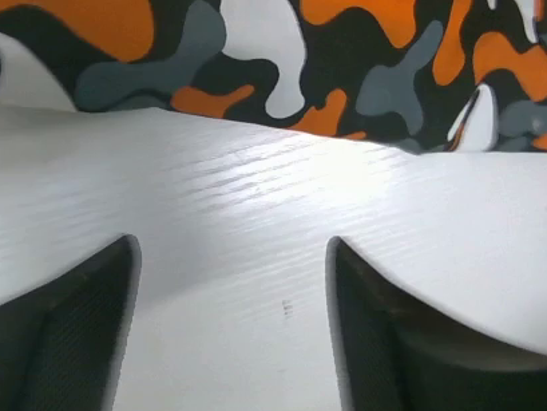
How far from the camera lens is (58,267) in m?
0.18

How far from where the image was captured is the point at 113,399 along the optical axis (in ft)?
0.71

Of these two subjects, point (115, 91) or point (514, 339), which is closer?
point (115, 91)

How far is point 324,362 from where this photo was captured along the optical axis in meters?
0.28

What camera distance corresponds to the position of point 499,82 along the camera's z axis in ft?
0.88

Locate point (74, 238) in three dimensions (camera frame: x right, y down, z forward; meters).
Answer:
(-0.071, 0.012, 0.183)

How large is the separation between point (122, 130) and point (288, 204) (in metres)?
0.08

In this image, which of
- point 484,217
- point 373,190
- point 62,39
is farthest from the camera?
point 484,217

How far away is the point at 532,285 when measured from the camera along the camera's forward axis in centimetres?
37.0

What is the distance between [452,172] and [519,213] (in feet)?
0.26

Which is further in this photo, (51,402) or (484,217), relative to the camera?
(484,217)

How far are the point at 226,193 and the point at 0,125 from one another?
0.09m

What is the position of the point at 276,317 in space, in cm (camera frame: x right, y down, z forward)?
(0.1, 5.3, 25.1)

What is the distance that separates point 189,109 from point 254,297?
94mm

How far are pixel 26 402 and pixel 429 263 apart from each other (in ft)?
0.83

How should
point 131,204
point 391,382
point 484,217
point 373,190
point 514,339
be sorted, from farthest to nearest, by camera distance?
point 514,339 → point 484,217 → point 373,190 → point 131,204 → point 391,382

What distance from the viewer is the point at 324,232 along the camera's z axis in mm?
246

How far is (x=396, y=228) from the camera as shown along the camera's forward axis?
10.71 inches

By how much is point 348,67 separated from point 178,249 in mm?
101

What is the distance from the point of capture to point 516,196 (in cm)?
31.8

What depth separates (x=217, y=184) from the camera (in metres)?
0.21

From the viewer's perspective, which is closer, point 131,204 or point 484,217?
point 131,204

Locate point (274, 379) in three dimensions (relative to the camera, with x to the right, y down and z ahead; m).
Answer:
(0.000, 0.087, 0.267)
